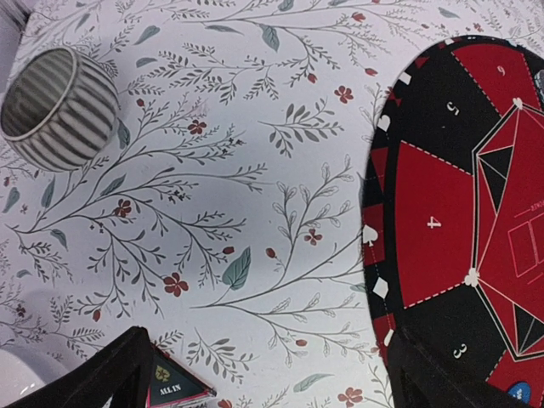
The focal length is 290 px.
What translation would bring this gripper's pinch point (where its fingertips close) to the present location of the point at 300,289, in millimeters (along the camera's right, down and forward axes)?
(22, 13, 109)

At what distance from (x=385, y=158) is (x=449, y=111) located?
0.090 metres

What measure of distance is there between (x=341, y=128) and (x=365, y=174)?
0.140 feet

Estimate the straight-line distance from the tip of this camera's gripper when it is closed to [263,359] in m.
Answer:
0.119

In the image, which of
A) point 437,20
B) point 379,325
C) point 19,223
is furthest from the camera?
point 437,20

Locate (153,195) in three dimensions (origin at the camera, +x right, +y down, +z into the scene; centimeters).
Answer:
(-9.2, -0.4, 21.8)

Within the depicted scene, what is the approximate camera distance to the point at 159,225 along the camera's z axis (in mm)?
214

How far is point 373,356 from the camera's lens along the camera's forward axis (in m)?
0.191

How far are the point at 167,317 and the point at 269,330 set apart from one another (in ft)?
0.254

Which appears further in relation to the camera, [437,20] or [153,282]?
[437,20]

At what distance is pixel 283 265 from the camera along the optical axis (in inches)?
8.13

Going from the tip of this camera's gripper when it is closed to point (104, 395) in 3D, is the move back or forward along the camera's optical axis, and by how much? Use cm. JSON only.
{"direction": "back", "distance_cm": 3.5}

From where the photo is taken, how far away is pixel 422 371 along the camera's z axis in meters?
0.068

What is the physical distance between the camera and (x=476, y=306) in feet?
0.633

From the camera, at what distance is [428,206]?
0.690 ft

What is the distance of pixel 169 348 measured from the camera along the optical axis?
0.195m

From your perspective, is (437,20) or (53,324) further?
(437,20)

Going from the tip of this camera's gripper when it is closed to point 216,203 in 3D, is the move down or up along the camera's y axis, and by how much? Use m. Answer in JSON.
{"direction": "up", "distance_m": 0.049}

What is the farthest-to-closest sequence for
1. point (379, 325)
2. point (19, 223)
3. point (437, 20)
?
point (437, 20)
point (19, 223)
point (379, 325)

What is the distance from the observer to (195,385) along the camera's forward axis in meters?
0.185

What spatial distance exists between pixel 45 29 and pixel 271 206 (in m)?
0.392

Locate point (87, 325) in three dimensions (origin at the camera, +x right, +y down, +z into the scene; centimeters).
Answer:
(-15.4, 10.6, 19.8)

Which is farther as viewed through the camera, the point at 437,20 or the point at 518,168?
the point at 437,20

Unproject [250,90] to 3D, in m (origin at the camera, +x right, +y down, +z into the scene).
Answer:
(-0.016, -0.093, 0.234)

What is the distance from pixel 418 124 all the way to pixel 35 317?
0.396 metres

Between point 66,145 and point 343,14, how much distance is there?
282 mm

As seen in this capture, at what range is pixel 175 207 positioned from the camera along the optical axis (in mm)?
216
